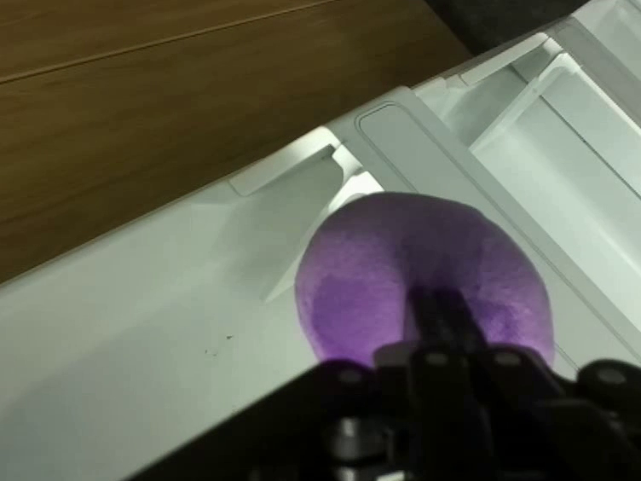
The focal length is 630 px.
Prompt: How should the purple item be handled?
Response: Grip it gently from both sides.

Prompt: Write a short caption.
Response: A robot gripper reaches a purple object above a pale bin.

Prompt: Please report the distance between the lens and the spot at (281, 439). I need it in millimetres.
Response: 101

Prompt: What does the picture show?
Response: A dark gripper is at a rounded purple object over pale plastic bins, with a brown wood-look surface beside them.

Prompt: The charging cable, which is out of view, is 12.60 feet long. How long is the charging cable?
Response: The charging cable is 12.60 feet long.

